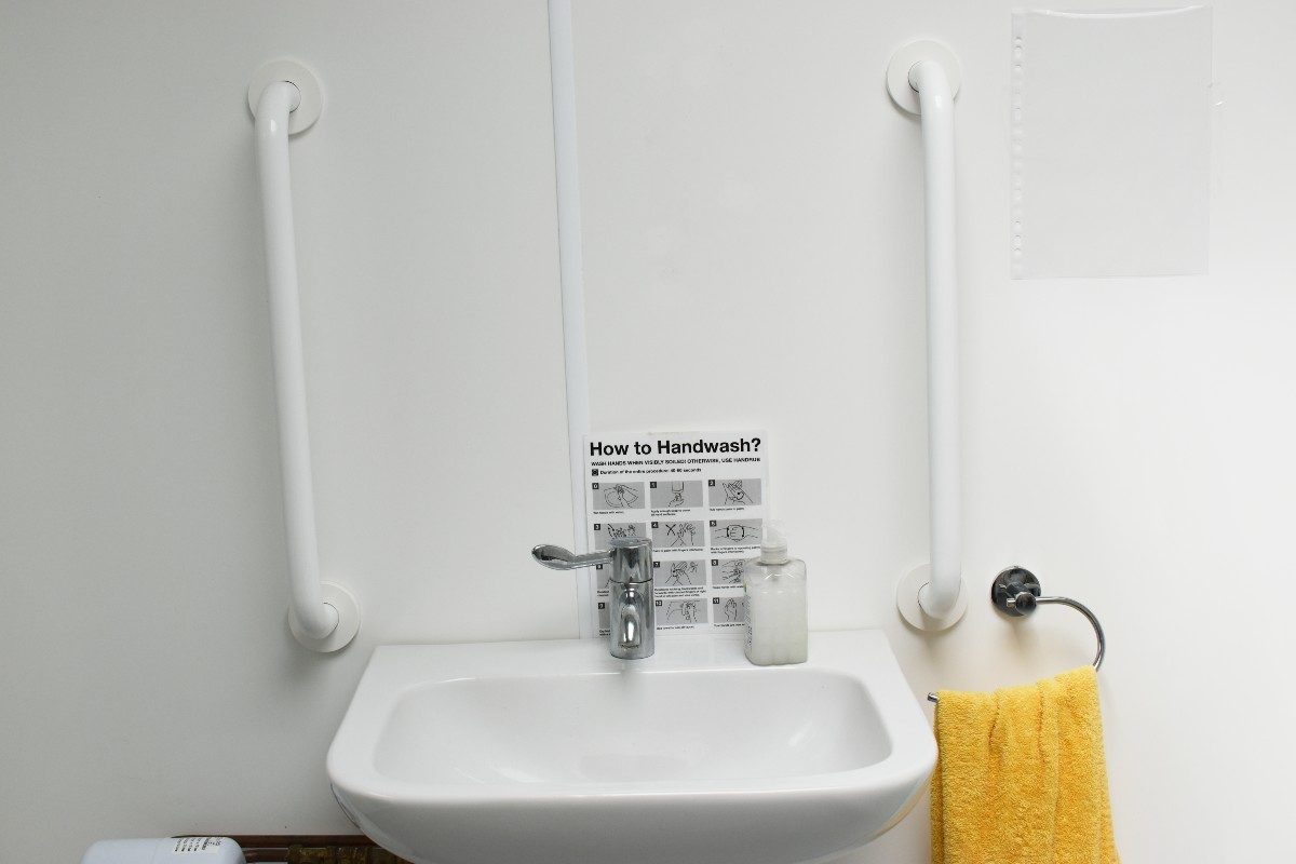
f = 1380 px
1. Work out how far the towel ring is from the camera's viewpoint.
1.56 metres or so.
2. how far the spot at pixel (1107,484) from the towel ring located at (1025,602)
Just about 0.16 metres.
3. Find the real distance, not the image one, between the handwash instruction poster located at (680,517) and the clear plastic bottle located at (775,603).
Close to 0.16 metres.
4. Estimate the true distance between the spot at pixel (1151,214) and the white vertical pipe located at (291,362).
Around 0.96 metres, point to point.
